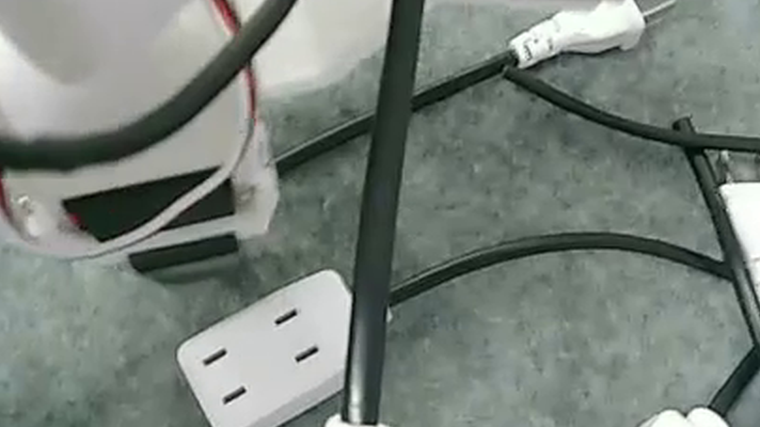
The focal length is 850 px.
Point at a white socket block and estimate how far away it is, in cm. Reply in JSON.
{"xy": [269, 362], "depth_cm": 23.0}
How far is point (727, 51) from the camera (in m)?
0.28
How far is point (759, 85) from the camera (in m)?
0.27
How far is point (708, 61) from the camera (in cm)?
27.6
